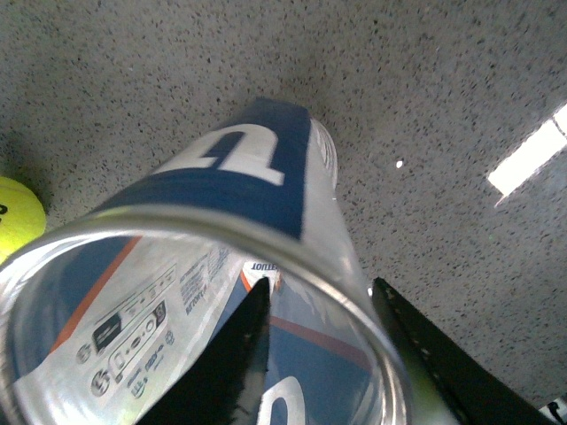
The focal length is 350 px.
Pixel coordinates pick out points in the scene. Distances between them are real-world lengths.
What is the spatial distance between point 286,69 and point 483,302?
230mm

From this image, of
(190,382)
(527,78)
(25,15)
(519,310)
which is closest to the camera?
(190,382)

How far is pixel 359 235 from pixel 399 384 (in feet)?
0.63

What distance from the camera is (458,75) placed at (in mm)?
225

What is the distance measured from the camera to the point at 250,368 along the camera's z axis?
7.0 centimetres

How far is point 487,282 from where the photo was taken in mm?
270

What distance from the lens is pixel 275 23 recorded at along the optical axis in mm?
225

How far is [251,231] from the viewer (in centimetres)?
6.9

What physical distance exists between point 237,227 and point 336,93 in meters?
0.19

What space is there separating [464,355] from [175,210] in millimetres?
65

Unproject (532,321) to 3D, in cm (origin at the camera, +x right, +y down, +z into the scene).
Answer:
(19.8, 8.3, 27.7)

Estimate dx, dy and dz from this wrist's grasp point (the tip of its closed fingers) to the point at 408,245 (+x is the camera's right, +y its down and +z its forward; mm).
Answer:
(86, 0, 165)

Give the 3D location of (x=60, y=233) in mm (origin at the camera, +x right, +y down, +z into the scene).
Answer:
(-46, 3, 72)

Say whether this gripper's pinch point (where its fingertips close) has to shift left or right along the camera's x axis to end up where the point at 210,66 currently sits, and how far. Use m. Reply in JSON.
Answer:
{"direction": "left", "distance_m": 0.059}

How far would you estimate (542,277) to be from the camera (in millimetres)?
265

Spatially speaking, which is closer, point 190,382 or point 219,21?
point 190,382

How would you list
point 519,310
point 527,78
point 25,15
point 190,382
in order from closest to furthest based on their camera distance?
point 190,382 < point 527,78 < point 25,15 < point 519,310

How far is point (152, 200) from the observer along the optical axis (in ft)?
0.24

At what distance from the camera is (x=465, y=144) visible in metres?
0.24

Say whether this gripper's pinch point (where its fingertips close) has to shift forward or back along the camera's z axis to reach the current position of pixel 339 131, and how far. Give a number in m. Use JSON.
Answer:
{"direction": "forward", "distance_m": 0.142}

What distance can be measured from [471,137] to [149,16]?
23.1 cm

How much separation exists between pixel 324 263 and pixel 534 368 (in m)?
0.32

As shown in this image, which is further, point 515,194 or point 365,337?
point 515,194

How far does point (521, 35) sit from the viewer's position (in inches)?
8.46

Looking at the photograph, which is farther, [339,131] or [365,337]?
[339,131]

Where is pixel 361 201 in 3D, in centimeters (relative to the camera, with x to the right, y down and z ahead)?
(5.7, -1.2, 25.9)

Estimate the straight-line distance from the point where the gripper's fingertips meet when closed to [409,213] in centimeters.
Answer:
17.9
